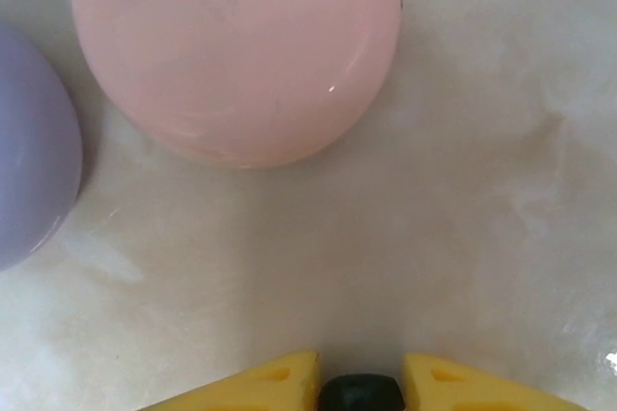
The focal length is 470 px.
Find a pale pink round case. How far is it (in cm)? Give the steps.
Pixel: (238, 31)
Edge pixels: (80, 38), (397, 38)
Span in pixels = 397 - 80 = 317 px
Physical span ≈ 4.7 cm
Depth = focal length * physical span / span in pixels = 470 * 4.7 / 317 = 7.0 cm
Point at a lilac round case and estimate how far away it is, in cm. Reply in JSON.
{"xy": [32, 133], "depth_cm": 7.3}
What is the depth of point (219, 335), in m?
0.094
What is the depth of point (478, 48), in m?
0.081
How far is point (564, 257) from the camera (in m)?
0.087
